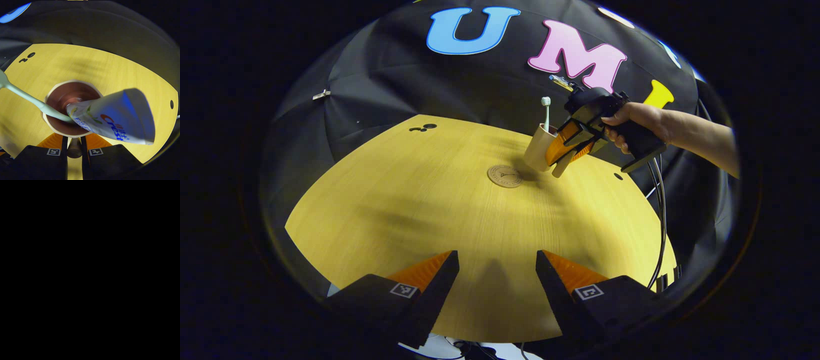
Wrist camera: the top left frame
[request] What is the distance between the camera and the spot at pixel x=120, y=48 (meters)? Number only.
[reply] 0.283
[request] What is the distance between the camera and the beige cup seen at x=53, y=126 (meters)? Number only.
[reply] 0.081
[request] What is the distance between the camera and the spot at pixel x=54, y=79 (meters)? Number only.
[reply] 0.271
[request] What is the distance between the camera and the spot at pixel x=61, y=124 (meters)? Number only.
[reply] 0.097
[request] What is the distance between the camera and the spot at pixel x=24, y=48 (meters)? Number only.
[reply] 0.386
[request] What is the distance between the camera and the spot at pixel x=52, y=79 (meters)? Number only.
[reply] 0.271
